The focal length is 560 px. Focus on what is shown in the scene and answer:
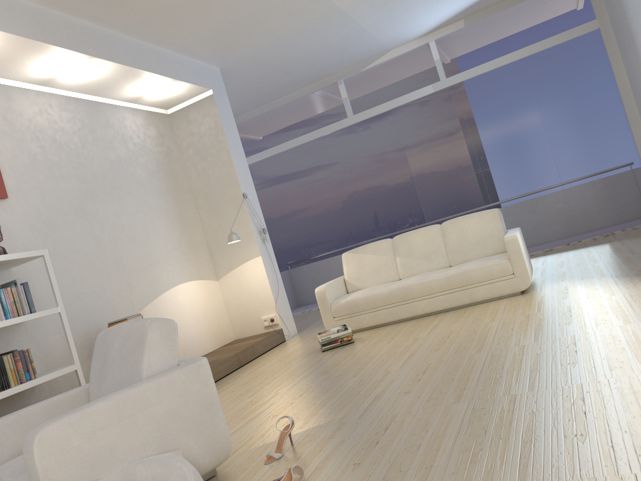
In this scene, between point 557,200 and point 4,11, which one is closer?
point 4,11

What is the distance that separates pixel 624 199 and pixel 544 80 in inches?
77.6

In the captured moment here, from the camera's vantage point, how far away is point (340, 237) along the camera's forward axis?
13.9m

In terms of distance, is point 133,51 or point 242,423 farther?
point 133,51

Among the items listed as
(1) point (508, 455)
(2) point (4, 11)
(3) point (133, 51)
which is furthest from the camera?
(3) point (133, 51)

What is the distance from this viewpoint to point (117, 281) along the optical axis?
5622 mm

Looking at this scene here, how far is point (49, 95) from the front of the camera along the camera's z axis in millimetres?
5500

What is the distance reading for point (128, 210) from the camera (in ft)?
19.9

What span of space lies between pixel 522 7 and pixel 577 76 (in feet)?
4.47

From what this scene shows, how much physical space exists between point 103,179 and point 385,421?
13.9 feet

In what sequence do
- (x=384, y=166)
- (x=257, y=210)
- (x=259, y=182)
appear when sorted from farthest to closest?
(x=384, y=166)
(x=259, y=182)
(x=257, y=210)

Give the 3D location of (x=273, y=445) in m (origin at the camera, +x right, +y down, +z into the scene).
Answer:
(-0.24, 1.03, 2.82)

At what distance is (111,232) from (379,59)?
5.06 metres

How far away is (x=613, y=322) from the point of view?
3410mm

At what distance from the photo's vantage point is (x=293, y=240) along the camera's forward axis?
13609 millimetres

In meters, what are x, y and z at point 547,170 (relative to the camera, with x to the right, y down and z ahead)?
(3.22, -1.00, 7.98)

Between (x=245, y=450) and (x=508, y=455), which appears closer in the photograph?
(x=508, y=455)

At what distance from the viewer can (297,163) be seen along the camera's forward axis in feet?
45.4

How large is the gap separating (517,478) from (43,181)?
187 inches

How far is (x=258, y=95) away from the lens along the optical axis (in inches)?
349

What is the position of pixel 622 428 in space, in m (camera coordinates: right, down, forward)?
(1.09, 0.68, 2.02)

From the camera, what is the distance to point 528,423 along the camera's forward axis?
2.31m

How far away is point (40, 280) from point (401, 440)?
3644 millimetres
